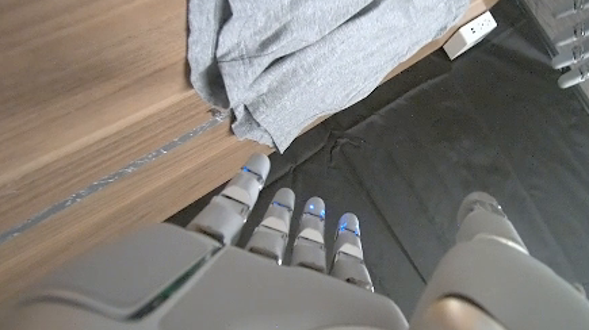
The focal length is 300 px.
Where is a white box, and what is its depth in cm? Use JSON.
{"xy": [469, 34], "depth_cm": 79.4}
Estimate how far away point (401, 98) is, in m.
0.758
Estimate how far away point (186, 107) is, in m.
0.287
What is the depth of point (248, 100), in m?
0.332
